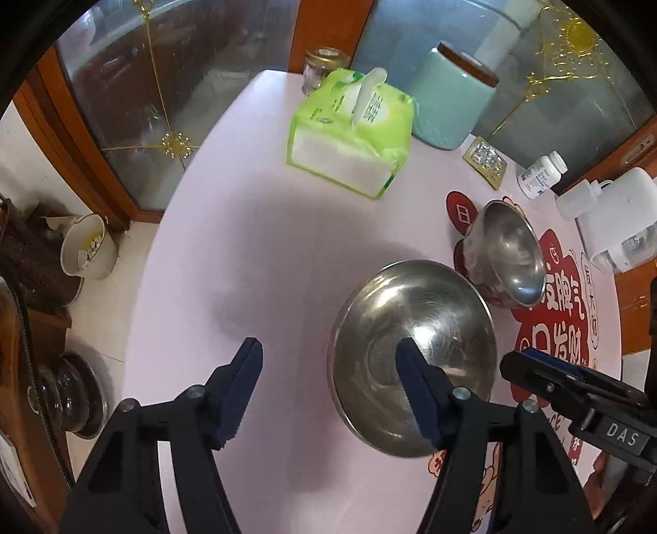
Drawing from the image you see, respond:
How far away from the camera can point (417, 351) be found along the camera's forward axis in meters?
0.103

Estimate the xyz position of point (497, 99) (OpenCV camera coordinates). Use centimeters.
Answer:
(30.3, -31.6, 28.2)

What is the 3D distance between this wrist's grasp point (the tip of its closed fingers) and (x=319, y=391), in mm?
68

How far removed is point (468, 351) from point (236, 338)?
0.169 meters

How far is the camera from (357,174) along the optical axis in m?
0.213

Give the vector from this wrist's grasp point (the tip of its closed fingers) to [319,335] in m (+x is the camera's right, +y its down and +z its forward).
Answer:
(-0.005, 0.009, 0.059)

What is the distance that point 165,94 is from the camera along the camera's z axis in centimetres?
35.0

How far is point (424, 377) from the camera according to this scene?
0.279ft

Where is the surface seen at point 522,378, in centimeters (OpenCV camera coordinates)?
(11.7, 5.9, 10.8)

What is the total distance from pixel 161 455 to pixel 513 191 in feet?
1.835

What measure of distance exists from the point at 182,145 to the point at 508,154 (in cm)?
78.7

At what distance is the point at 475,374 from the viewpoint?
0.148m

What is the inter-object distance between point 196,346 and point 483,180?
403mm

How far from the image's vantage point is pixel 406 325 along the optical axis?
152 mm

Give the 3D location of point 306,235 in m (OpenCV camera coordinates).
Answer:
(-0.017, -0.036, 0.211)

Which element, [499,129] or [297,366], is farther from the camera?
[499,129]

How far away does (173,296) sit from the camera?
17.2 cm

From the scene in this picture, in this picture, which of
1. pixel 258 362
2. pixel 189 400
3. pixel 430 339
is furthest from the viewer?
pixel 430 339

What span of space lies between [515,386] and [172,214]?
15.92 inches

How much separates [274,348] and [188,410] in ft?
0.380

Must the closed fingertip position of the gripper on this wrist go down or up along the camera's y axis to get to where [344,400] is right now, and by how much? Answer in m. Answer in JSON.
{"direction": "down", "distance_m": 0.027}

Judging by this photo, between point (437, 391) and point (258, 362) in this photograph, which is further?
point (258, 362)

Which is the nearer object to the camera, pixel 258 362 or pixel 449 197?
pixel 258 362

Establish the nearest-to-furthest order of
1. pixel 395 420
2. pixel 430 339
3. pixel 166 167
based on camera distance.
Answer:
pixel 395 420 → pixel 430 339 → pixel 166 167

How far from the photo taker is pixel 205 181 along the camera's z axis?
206 millimetres

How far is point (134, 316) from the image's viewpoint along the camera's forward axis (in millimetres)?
160

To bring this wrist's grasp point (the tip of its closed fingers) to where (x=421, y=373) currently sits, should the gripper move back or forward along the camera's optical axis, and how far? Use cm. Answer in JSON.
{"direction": "back", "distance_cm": 4.3}
